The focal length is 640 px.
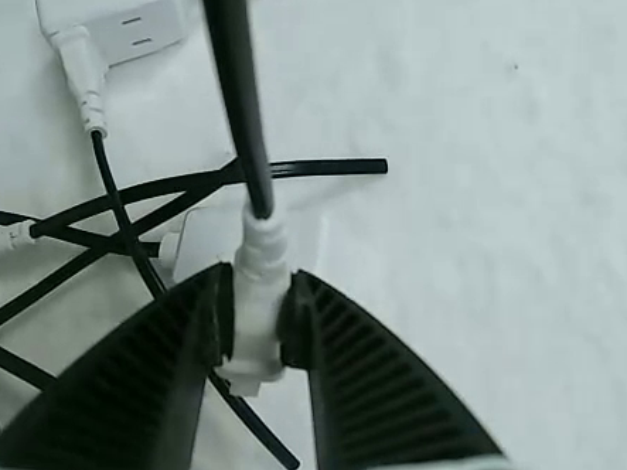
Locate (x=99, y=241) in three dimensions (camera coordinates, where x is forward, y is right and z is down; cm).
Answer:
(21.4, -7.2, 0.2)

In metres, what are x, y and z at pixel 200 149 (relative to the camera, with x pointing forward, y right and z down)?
(0.228, -0.041, -0.031)

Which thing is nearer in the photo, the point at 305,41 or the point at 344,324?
the point at 344,324

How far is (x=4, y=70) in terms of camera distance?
0.819 feet

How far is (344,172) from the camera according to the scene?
0.213 metres

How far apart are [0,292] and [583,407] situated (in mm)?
192

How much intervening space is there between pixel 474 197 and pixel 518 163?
18 mm

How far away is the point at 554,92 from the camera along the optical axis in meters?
0.215

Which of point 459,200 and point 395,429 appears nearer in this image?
point 395,429

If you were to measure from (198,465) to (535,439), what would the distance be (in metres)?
0.099

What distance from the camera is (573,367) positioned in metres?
0.193

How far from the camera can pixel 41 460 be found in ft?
0.264

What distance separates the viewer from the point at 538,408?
0.191m

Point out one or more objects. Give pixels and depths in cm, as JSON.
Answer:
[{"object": "white plug", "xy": [262, 247], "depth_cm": 12.4}]

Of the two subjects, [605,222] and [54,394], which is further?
[605,222]

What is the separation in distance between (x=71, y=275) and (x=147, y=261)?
3.1cm

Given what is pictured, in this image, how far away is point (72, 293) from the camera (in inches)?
8.66

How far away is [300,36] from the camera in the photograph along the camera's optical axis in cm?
23.4
